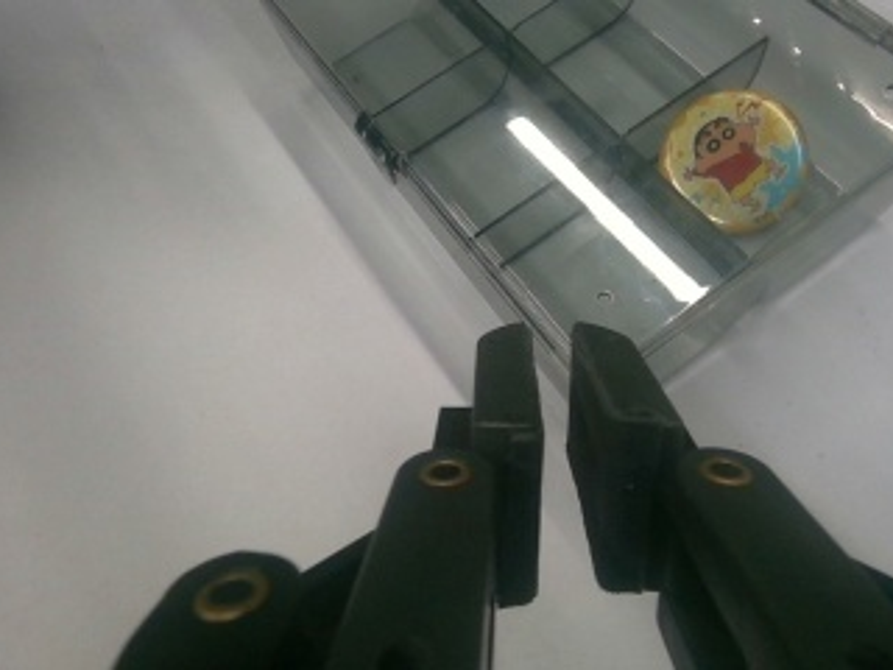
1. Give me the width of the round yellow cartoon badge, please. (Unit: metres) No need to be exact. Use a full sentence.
Width-wise, the round yellow cartoon badge comes in at 0.04 m.
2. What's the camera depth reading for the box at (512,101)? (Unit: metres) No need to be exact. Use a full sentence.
As far as I can tell, the box at (512,101) is 0.22 m from the camera.
